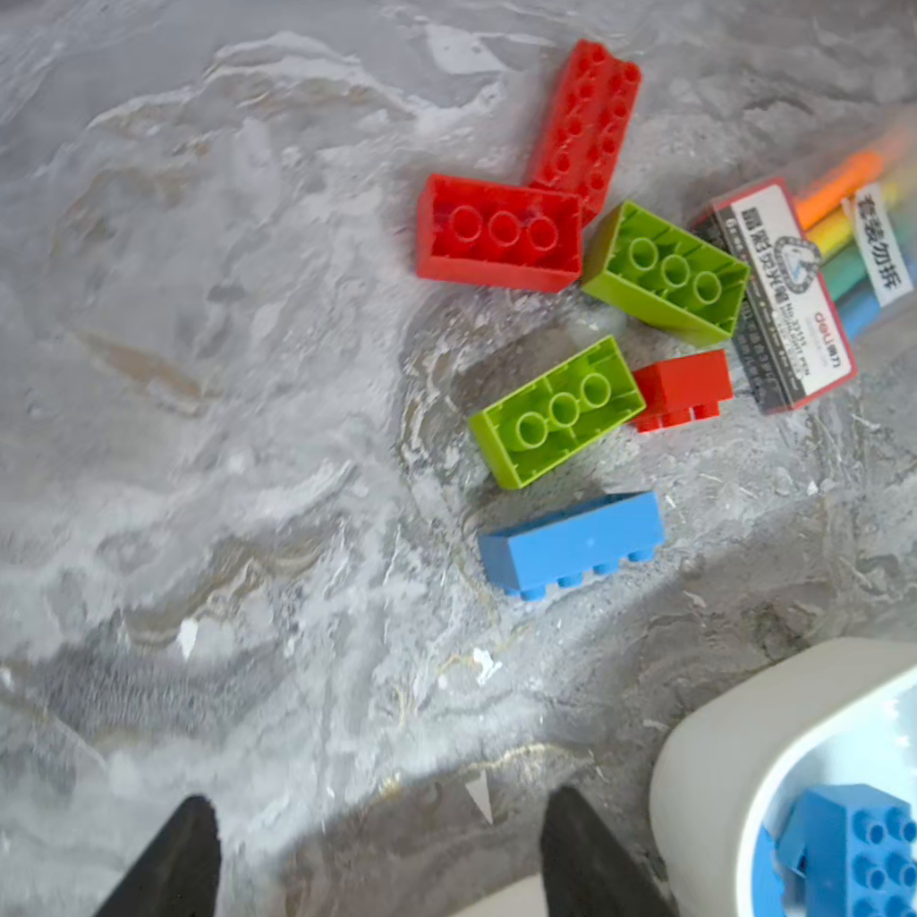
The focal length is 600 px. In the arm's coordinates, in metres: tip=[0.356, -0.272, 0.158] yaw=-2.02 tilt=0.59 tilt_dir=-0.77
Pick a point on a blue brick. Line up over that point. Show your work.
Blue brick: pixel (607, 530)
Going straight down, the gripper lands at: (296, 658)
Error right in the image ≈ 0.114 m
Error up in the image ≈ 0.045 m
Image right, in the arm's axes = (cos(yaw), sin(yaw)) = (cos(-2.02), sin(-2.02)) = (-0.434, -0.901)
Image up, in the arm's axes = (-sin(yaw), cos(yaw)) = (0.901, -0.434)
Move = error right * image right + error up * image up = 0.114 * (-0.434, -0.901) + 0.045 * (0.901, -0.434) = (-0.009, -0.122) m
Target = tip + move = (0.356, -0.272) + (-0.009, -0.122) = (0.347, -0.394) m
Distance to move = sqrt((-0.009)^2 + (-0.122)^2) = 0.122 m
Lined up already (within 0.02 m)? 0.122 >= 0.02, so no
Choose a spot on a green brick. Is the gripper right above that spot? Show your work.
Green brick: pixel (560, 411)
Going straight down, the gripper lands at: (296, 658)
Error right in the image ≈ 0.105 m
Error up in the image ≈ 0.091 m
Image right, in the arm's axes = (cos(yaw), sin(yaw)) = (cos(-2.02), sin(-2.02)) = (-0.434, -0.901)
Image up, in the arm's axes = (-sin(yaw), cos(yaw)) = (0.901, -0.434)
Move = error right * image right + error up * image up = 0.105 * (-0.434, -0.901) + 0.091 * (0.901, -0.434) = (0.036, -0.134) m
Target = tip + move = (0.356, -0.272) + (0.036, -0.134) = (0.392, -0.406) m
Distance to move = sqrt(0.036^2 + (-0.134)^2) = 0.139 m
Lined up (within 0.02 m)? 0.139 >= 0.02, so no
